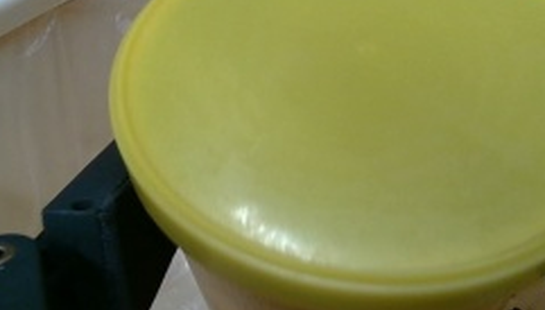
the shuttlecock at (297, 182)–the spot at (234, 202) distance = Not found.
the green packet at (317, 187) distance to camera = No green packet visible.
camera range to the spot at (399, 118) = 6.8 cm.
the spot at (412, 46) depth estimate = 7.5 cm.
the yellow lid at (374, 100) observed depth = 6.9 cm.
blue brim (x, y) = Blue brim not found.
